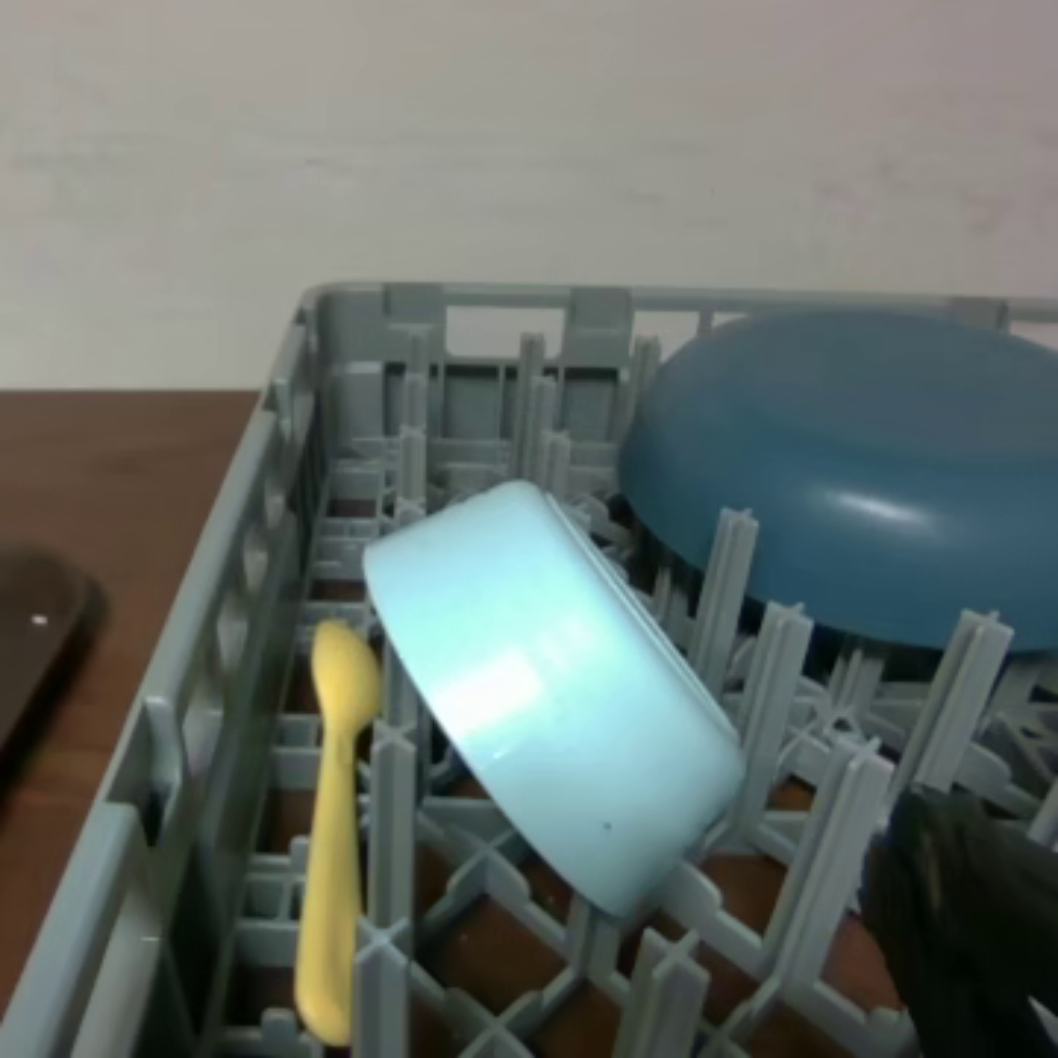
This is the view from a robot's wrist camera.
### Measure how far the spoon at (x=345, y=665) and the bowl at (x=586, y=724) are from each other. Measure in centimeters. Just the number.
13.3

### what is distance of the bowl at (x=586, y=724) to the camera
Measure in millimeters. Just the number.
206

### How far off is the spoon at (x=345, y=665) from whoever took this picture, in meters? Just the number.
0.327

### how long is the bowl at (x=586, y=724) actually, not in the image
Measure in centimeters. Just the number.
10.1

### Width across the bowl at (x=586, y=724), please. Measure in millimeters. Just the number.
53

